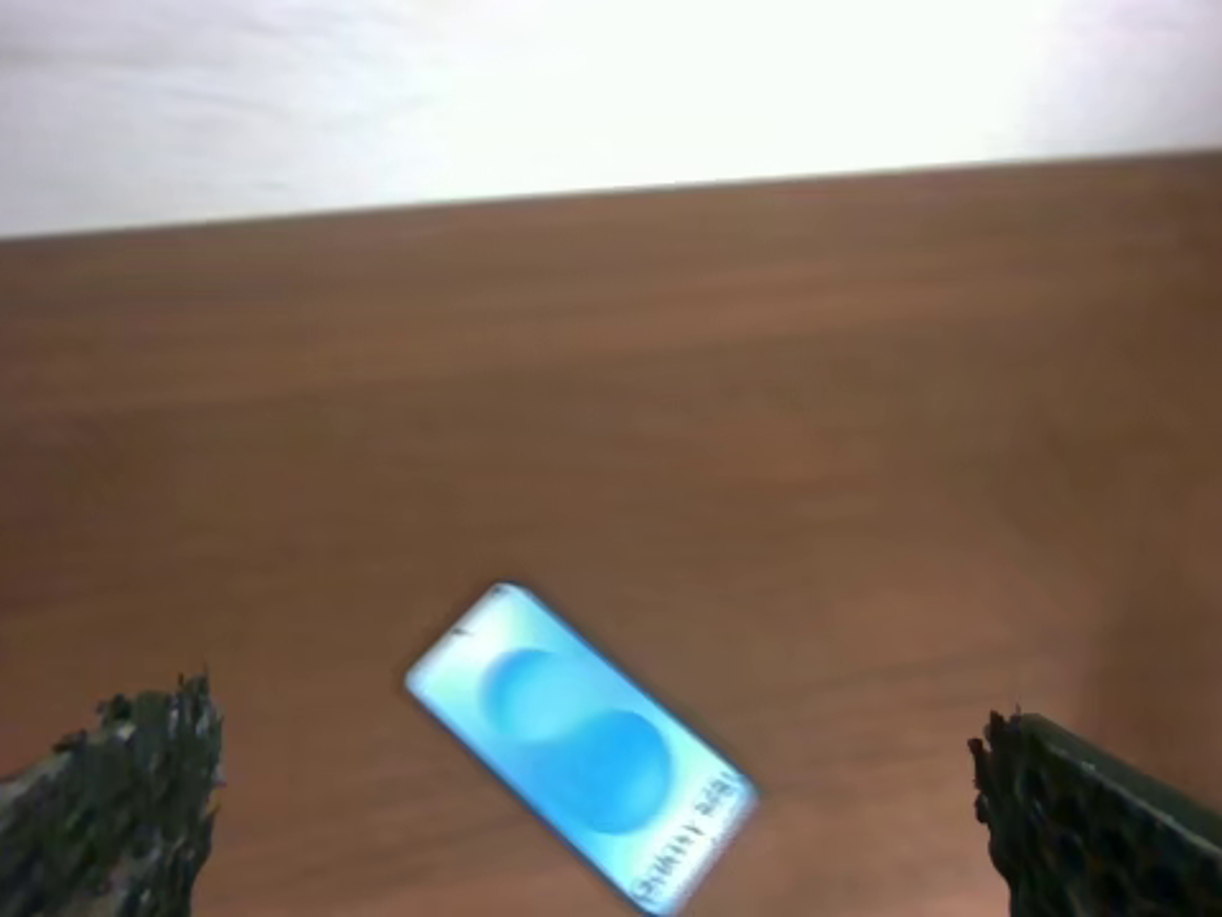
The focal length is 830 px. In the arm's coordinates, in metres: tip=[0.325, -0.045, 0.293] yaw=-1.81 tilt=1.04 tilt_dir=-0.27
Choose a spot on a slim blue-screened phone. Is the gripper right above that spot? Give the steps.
Slim blue-screened phone: pixel (609, 767)
Where the gripper would land: below the picture
Error right in the picture ≈ 0.016 m
Error up in the picture ≈ 0.068 m
Picture right, in the arm's axes = (cos(yaw), sin(yaw)) = (cos(-1.81), sin(-1.81)) = (-0.237, -0.972)
Picture up, in the arm's axes = (-sin(yaw), cos(yaw)) = (0.972, -0.237)
Move = error right * picture right + error up * picture up = 0.016 * (-0.237, -0.972) + 0.068 * (0.972, -0.237) = (0.062, -0.032) m
New position = tip + move = (0.325, -0.045) + (0.062, -0.032) = (0.387, -0.077) m
Distance to move = sqrt(0.062^2 + (-0.032)^2) = 0.070 m
Lined up (within 0.02 m)? 0.070 >= 0.02, so no
